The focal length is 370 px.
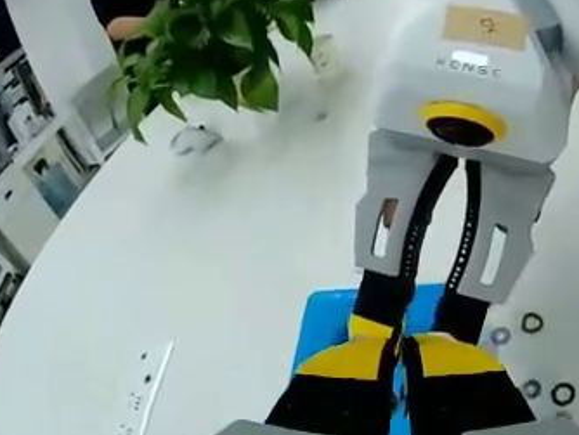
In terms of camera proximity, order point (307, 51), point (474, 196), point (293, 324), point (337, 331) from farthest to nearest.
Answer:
point (307, 51) → point (293, 324) → point (337, 331) → point (474, 196)

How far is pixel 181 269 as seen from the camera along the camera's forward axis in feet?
1.57

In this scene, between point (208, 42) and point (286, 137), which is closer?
point (208, 42)

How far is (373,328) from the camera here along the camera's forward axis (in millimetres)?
154

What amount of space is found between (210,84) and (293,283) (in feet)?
0.97

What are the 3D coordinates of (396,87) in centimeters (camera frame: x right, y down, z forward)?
(3.0, -3.8, 9.7)

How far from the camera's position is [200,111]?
90.6 centimetres

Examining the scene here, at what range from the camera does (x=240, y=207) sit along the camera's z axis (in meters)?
0.52

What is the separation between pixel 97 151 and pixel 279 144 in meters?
2.04

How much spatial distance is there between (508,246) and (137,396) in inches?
15.81

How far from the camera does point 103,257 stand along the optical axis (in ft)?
1.97

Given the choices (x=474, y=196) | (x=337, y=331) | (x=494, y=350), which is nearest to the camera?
(x=474, y=196)

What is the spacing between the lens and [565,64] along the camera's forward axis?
0.09 m

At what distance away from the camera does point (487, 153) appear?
0.12 metres

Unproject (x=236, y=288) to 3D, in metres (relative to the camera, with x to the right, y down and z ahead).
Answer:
(-0.063, 0.081, 0.411)

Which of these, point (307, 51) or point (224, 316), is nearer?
point (224, 316)

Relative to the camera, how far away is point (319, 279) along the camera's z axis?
36.8cm

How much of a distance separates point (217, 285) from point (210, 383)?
0.13 meters

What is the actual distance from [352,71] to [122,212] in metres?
0.56

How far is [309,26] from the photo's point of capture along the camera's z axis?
0.57 meters

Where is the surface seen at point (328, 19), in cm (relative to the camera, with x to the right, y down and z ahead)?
(10.5, -68.6, 114.4)

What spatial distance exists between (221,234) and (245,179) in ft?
0.37

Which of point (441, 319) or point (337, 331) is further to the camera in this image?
point (337, 331)
